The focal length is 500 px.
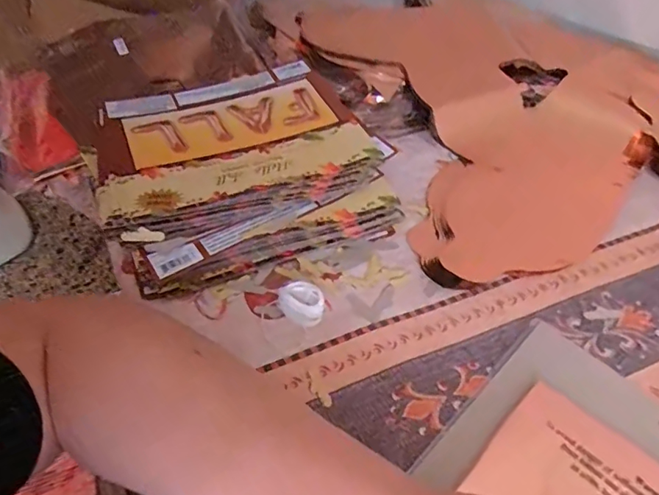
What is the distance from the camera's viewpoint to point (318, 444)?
265mm

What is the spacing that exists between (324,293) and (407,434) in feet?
0.351

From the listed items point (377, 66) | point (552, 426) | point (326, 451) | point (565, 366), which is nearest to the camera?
point (326, 451)

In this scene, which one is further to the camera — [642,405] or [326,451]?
[642,405]

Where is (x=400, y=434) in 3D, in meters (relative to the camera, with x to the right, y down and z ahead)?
(0.041, 0.109, 0.292)

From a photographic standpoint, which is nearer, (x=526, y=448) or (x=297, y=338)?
(x=526, y=448)

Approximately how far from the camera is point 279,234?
364 mm

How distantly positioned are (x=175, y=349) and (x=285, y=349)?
0.075 m

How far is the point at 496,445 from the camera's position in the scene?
0.940ft

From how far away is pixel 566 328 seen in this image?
1.139 feet

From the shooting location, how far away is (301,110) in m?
0.431

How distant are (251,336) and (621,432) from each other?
22.7cm

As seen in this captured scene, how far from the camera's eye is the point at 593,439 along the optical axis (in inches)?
11.41

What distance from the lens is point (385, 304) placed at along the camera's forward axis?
35.1 centimetres

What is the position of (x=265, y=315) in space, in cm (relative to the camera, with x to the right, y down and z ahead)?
(-4.4, 4.6, 33.9)

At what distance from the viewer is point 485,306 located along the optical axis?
357 millimetres

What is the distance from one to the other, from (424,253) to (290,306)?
113 millimetres

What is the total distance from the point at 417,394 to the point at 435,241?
5.09 inches

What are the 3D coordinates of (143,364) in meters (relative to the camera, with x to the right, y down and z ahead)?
(-0.101, 0.063, 0.268)

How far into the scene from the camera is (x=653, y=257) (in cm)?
39.6

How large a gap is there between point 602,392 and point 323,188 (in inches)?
8.92

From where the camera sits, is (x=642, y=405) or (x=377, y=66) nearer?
(x=642, y=405)

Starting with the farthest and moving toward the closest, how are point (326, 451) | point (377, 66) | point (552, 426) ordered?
point (377, 66), point (552, 426), point (326, 451)
